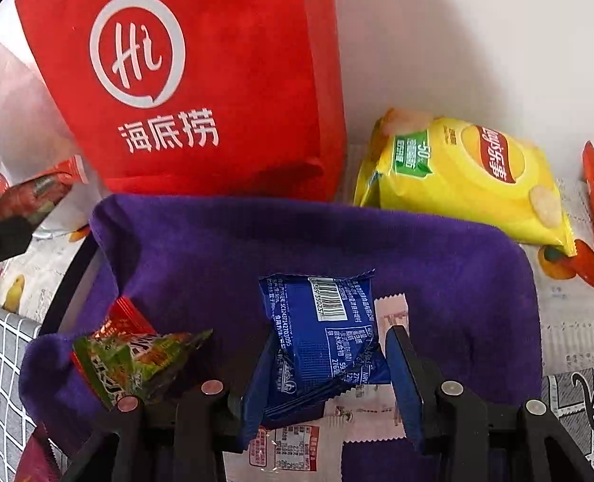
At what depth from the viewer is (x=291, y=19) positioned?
10.6 cm

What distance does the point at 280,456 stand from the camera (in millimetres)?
108

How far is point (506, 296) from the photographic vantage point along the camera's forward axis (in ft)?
0.44

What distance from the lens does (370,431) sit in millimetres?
121

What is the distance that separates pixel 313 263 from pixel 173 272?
0.11 metres

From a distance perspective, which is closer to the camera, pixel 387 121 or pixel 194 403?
pixel 194 403

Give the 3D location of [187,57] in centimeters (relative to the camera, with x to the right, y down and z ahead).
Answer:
(-6.4, -10.2, 13.2)

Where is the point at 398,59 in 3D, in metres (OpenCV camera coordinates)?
(0.087, -0.168, 0.218)

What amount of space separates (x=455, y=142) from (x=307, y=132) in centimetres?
11.8

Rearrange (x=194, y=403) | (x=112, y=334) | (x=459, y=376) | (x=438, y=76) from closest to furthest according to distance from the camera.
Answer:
(x=194, y=403) < (x=459, y=376) < (x=112, y=334) < (x=438, y=76)

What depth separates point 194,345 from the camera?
15.3cm

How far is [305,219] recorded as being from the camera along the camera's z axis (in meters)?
0.19

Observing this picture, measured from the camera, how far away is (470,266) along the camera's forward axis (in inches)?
6.17

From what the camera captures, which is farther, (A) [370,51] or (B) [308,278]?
(A) [370,51]

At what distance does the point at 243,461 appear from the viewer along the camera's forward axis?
4.31 inches

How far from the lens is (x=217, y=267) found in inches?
8.07

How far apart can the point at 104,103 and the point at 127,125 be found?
1.09 inches

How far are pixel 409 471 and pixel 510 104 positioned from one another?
1.046 feet

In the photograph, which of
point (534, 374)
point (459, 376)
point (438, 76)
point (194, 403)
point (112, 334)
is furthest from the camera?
point (438, 76)

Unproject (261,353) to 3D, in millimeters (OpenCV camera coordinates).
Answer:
(-13, 38, 94)

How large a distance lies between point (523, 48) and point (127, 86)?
12.86 inches

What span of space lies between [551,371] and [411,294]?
0.11 meters

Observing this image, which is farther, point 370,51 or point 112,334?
point 370,51
